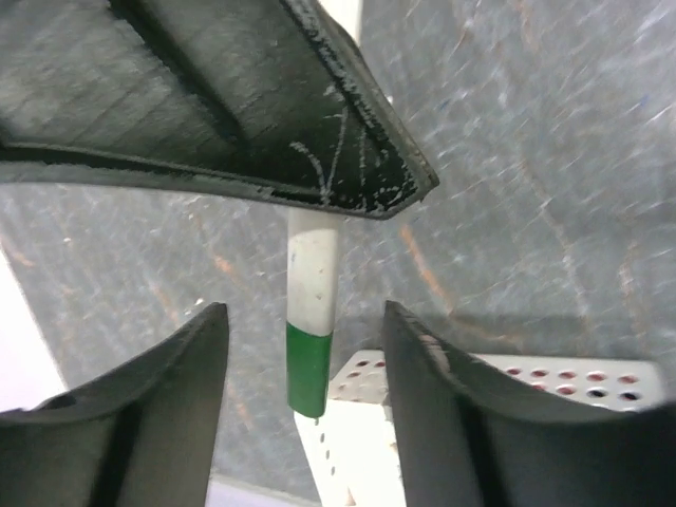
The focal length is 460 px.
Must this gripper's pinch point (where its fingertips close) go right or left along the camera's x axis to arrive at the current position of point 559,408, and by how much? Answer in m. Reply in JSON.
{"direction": "right", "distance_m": 0.045}

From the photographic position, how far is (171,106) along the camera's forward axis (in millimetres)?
79

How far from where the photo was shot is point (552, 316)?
0.941ft

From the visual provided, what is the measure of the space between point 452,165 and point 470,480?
0.226m

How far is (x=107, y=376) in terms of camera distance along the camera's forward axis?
0.085m

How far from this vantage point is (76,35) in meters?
0.071

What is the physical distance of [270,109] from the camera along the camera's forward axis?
0.273 feet

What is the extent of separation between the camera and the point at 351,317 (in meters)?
0.354

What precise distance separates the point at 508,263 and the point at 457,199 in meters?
0.050

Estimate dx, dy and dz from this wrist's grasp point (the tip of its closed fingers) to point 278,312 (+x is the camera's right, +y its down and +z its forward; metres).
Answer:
(-0.040, 0.031, 0.236)

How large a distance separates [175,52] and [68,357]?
631mm

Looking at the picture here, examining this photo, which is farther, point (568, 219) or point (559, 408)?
point (568, 219)

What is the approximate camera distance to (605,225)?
25.6cm

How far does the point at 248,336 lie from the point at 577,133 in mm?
300

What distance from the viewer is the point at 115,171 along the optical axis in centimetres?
7.8

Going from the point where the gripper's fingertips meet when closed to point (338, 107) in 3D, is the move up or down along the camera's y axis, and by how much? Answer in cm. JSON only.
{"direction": "up", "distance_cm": 4.6}

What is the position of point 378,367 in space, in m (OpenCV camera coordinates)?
(0.028, 0.080, 0.324)

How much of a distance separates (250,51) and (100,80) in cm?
2.6

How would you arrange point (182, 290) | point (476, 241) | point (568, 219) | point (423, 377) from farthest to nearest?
point (182, 290), point (476, 241), point (568, 219), point (423, 377)

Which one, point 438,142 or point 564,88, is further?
point 438,142

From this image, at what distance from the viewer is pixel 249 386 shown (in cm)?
43.9

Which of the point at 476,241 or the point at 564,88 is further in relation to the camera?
the point at 476,241

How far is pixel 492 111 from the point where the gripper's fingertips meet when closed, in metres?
0.175

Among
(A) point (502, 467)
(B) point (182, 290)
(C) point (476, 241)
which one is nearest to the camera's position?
(A) point (502, 467)

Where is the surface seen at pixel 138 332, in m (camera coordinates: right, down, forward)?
(-0.219, 0.086, 0.487)

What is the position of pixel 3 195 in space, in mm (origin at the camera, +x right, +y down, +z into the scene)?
(-390, -67, 506)

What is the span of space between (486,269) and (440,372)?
215mm
